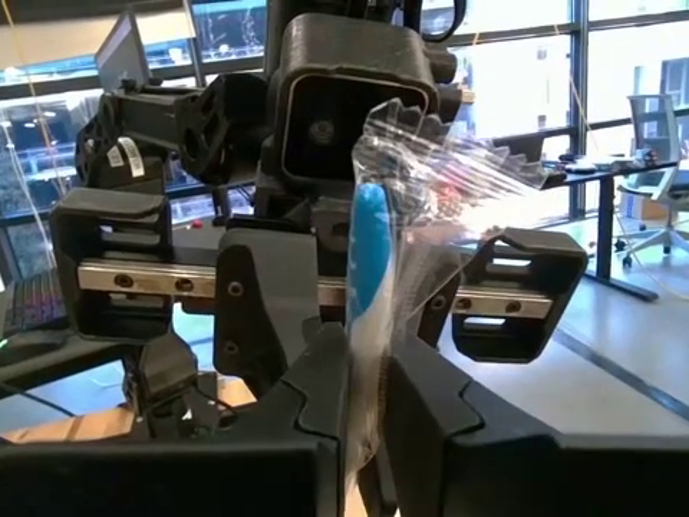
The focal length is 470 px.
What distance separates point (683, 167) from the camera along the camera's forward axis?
10.920 ft

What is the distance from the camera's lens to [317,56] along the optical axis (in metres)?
0.14

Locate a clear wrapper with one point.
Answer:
(457,165)

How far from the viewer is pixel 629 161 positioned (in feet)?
9.40

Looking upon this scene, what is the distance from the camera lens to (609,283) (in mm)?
3139

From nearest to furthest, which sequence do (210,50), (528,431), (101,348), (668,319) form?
(528,431) → (101,348) → (668,319) → (210,50)

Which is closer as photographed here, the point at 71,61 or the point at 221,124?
the point at 221,124

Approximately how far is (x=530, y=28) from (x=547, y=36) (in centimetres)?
16.0

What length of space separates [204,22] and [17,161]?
63.88 inches

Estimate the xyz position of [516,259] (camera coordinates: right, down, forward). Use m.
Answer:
(0.062, 0.000, 0.170)

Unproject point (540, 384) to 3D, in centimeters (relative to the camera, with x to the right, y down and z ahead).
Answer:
(89.8, 57.8, 216.9)

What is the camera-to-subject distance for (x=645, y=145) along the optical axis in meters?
3.42

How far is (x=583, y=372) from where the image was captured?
2.22 m

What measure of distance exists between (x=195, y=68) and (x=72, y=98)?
0.88 m

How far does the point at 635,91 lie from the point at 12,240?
5021 mm

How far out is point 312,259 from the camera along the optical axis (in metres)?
0.14

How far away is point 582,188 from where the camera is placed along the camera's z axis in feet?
12.25

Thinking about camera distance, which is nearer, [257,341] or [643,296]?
[257,341]

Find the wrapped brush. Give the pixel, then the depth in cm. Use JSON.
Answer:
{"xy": [363, 309], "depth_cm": 8.6}
